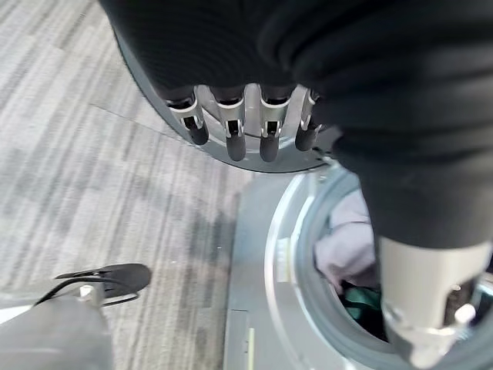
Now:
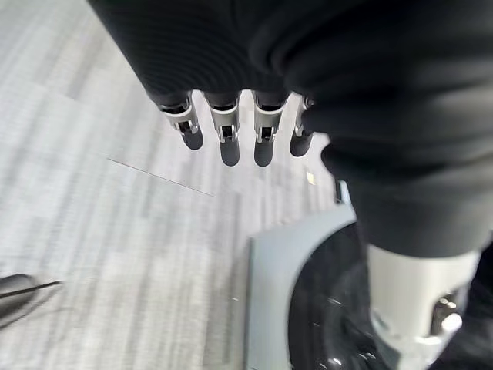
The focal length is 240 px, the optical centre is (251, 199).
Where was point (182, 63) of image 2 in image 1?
on the gripper
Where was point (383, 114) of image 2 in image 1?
on the gripper
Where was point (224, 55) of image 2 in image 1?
on the gripper
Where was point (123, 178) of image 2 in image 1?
[104, 122]
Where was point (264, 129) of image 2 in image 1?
on the gripper
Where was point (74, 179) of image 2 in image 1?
[55, 117]
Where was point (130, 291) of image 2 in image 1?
[107, 226]
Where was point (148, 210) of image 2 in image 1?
[128, 154]
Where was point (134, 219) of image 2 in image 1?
[114, 160]
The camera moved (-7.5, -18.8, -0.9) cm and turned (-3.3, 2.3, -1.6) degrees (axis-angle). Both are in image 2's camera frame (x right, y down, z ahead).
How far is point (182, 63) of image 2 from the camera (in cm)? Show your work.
In image 1: it moves with the camera, so can't triangulate
Depth ≈ 7.7 cm
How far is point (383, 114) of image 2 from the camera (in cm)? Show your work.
In image 1: it moves with the camera, so can't triangulate
Depth ≈ 5.4 cm
